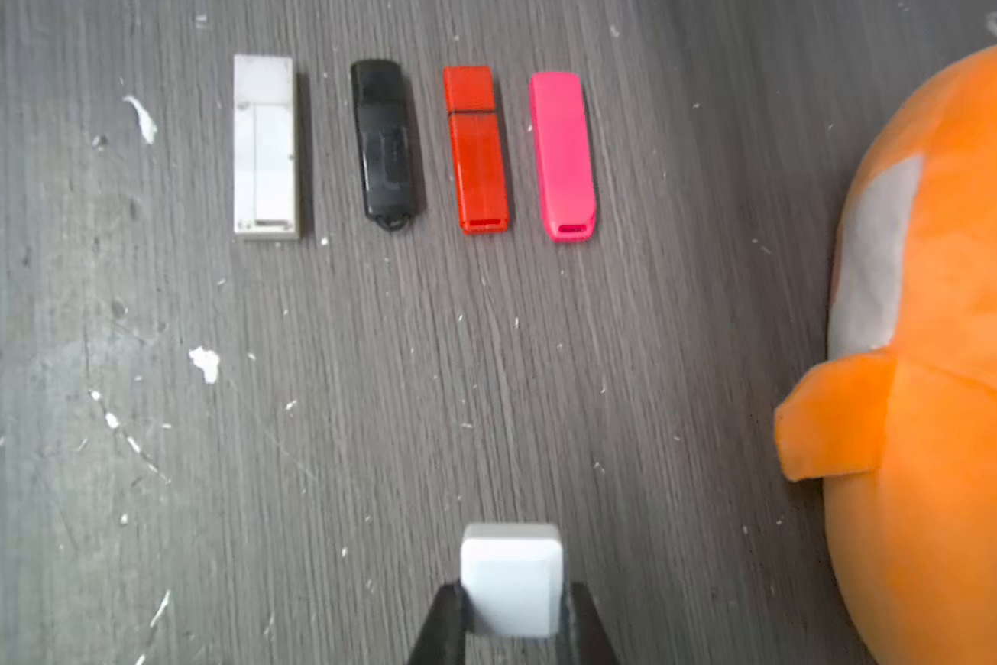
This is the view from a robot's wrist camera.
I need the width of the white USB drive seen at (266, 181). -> 18 millimetres.
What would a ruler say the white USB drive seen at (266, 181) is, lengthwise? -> 57 millimetres.
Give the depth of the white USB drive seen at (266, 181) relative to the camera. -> 161 millimetres.
